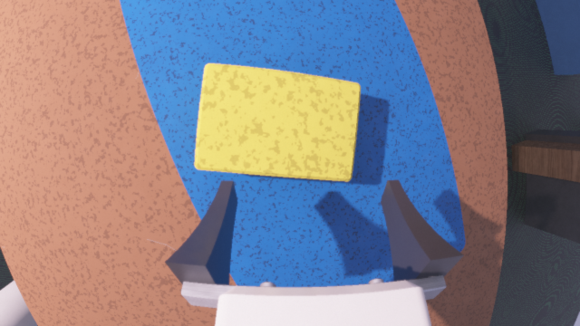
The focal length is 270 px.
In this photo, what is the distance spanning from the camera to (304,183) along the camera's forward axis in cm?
19.6

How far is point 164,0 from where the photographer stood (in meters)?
0.163

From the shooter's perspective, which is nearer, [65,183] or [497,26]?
[65,183]

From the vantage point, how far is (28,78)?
146mm

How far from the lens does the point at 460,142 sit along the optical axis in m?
0.219

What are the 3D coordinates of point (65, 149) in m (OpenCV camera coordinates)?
(-0.176, -0.010, 0.161)

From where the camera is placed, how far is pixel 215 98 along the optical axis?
0.492 feet

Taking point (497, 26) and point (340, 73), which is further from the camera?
point (497, 26)

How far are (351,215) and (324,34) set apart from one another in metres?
0.140

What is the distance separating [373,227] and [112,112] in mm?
222

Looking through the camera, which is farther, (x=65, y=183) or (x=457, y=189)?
(x=457, y=189)

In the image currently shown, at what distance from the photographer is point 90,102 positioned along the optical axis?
0.532 ft

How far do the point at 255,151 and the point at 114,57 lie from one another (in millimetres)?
132

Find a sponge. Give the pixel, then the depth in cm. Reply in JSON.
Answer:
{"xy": [276, 123], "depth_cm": 15.8}

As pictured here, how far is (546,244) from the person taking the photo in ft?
4.743

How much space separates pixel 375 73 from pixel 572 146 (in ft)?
5.099

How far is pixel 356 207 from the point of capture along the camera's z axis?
0.674 ft

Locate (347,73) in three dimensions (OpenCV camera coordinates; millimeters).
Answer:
(43, -67, 193)
